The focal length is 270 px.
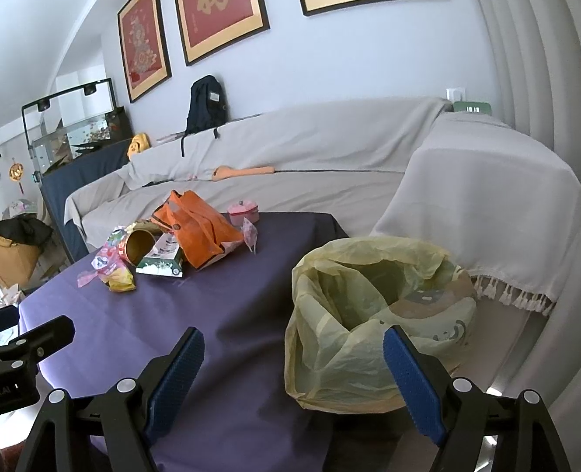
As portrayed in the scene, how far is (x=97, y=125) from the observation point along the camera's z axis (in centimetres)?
199.4

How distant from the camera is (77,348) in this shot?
0.256 metres

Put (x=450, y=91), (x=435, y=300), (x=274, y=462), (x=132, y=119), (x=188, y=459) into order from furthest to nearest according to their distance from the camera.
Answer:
(x=132, y=119)
(x=450, y=91)
(x=435, y=300)
(x=274, y=462)
(x=188, y=459)

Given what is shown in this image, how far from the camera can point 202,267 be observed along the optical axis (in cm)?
39.6

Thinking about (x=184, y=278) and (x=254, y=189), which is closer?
(x=184, y=278)

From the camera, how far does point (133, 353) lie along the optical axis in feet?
0.807

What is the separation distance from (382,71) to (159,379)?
1.327 meters

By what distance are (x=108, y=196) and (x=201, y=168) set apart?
3.204 ft

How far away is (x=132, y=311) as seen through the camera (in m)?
0.322

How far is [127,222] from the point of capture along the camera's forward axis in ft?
3.642

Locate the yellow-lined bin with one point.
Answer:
[376,311]

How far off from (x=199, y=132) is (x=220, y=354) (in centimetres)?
150.9

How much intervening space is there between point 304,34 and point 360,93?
443 millimetres

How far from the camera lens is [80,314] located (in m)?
0.332

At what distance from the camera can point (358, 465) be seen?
0.293 metres

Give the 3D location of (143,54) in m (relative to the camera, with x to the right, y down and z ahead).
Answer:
(-1.235, -1.574, 1.655)

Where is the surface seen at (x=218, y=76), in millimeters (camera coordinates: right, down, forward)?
(-451, -1023, 1460)

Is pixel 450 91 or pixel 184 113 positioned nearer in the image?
pixel 450 91
